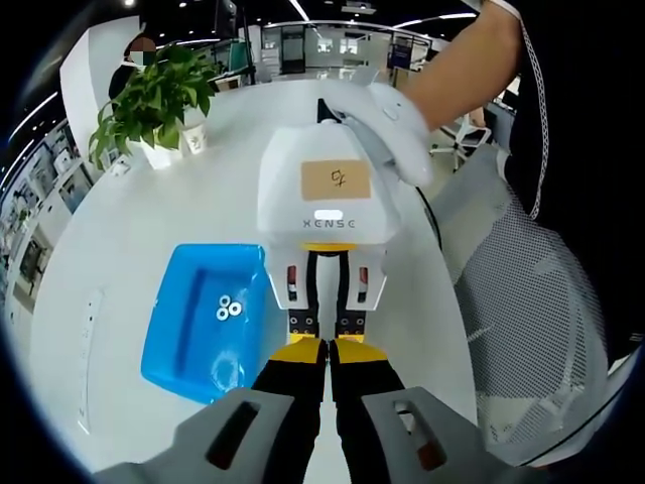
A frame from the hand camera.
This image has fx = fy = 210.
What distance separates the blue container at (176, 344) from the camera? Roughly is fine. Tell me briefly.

It's roughly 18 centimetres from the lens.

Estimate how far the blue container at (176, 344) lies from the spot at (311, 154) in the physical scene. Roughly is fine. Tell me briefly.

My estimate is 25 centimetres.

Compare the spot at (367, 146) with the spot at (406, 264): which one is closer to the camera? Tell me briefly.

That would be the spot at (367, 146).

